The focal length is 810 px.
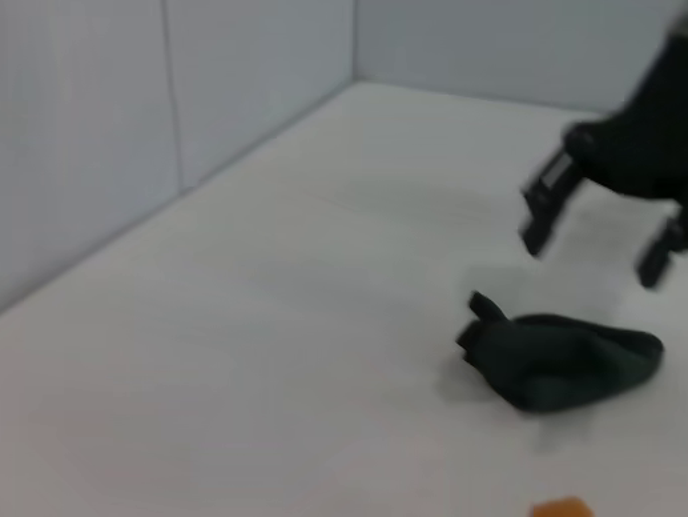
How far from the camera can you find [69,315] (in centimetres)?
57.5

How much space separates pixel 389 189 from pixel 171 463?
1.289 feet

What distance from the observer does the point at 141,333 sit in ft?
1.829

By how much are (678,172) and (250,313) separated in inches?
11.70

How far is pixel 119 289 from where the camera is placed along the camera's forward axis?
605 millimetres

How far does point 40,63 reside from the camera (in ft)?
1.850

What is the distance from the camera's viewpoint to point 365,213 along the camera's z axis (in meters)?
0.726

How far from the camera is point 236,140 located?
81.9 centimetres

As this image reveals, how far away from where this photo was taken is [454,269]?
64.2cm

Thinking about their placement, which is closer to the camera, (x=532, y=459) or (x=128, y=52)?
(x=532, y=459)

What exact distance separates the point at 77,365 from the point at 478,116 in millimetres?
591

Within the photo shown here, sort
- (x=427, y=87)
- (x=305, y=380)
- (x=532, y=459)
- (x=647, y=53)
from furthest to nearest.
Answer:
(x=427, y=87), (x=647, y=53), (x=305, y=380), (x=532, y=459)

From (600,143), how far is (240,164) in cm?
42.3

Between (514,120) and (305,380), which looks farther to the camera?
(514,120)

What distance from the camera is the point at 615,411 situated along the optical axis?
19.58 inches

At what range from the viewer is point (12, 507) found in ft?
1.384

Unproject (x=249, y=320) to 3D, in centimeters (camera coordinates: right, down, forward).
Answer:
(-6.7, 4.4, 57.3)

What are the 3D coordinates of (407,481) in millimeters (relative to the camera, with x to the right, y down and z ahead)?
(35, 121, 442)

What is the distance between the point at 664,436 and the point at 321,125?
1.803 feet

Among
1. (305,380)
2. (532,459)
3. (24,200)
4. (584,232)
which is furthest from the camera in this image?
(584,232)

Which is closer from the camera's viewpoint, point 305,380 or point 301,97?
point 305,380

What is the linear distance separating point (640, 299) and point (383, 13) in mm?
544

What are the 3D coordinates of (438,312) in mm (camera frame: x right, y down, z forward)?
(69, 39, 587)
